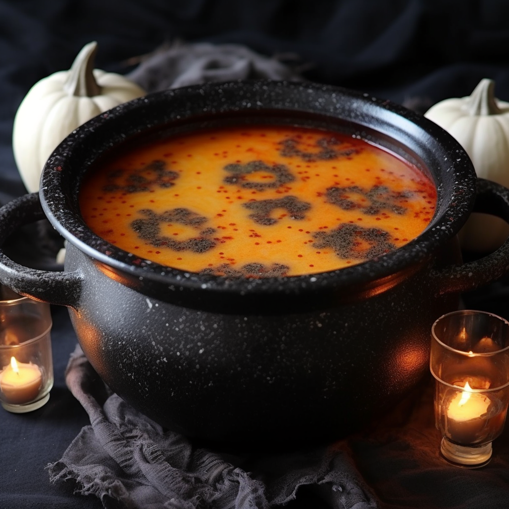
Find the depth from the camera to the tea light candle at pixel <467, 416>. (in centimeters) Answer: 67.8 cm
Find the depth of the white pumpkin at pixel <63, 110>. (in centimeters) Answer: 86.3 cm
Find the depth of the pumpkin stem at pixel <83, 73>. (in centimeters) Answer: 86.8 cm
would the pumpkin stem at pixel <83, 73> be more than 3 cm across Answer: No
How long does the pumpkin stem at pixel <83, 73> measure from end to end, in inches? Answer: 1.5 in
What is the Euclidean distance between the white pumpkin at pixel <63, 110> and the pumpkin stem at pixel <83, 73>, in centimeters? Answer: 2.9 cm
